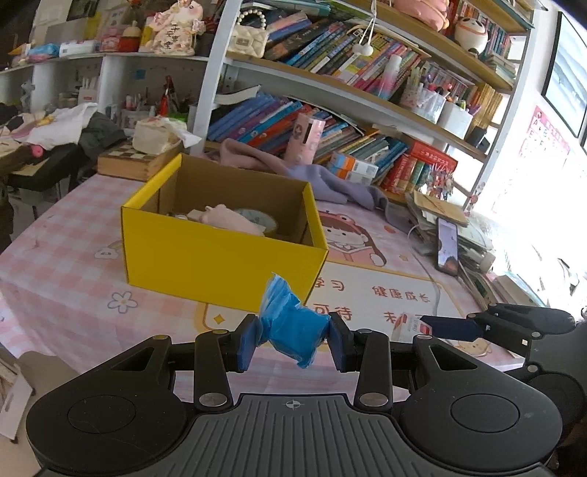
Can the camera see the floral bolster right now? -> no
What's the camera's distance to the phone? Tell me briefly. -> 64.1 cm from the camera.
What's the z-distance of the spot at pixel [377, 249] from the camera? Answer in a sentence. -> It's 60.2 cm away.
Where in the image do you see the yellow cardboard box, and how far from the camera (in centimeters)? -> [219, 257], 29.2 cm
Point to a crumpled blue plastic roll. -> [289, 324]
